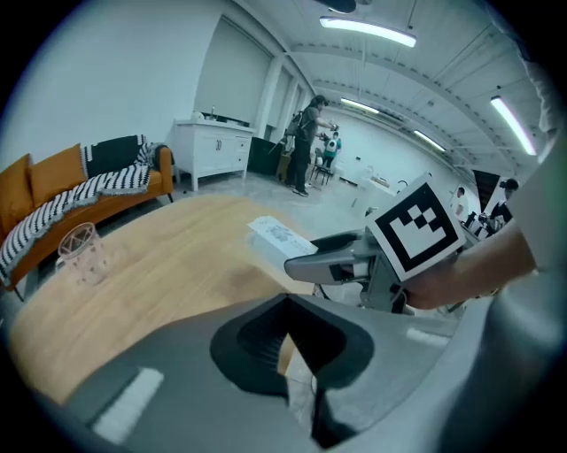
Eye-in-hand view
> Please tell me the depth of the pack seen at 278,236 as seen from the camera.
about 22 cm
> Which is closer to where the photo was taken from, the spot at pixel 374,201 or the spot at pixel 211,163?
the spot at pixel 211,163
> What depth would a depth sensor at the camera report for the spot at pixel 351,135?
about 421 cm
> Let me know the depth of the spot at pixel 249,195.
about 165 cm
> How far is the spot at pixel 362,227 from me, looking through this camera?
about 177 cm
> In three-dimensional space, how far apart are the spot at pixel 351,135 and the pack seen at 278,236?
about 584 cm
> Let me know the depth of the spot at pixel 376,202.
about 174 cm
